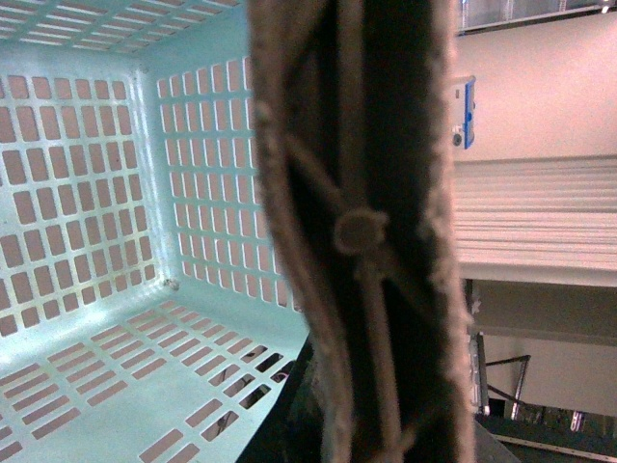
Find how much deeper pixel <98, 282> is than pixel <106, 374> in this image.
about 47 mm
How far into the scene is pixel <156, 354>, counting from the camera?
about 277 mm
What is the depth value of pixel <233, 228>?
about 300 mm
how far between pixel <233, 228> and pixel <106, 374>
about 135 mm
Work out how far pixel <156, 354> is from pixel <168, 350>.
about 8 mm
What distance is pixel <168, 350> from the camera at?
about 280 mm
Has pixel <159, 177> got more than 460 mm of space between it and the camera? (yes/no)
no
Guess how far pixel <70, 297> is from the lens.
about 293 mm
